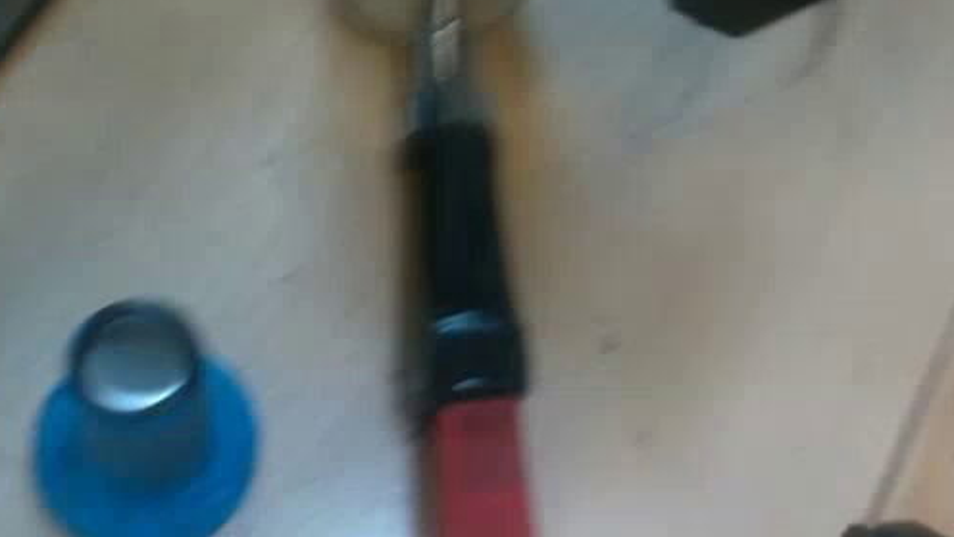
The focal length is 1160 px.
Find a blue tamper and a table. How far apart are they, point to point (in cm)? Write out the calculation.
Blue tamper: at (147, 430), depth ≈ 21.5 cm
Table: at (714, 343), depth ≈ 31.2 cm
Offset in the image plane ≈ 13.0 cm
Depth offset = 31.2 - 21.5 = 9.7 cm
Distance = √(offset in the image plane² + depth offset²) = √(13.0² + 9.7²) = 16.2 cm
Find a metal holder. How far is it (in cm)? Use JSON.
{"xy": [454, 151], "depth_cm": 28.8}
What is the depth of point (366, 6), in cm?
30.9
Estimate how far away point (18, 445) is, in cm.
27.4
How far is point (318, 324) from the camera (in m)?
0.295
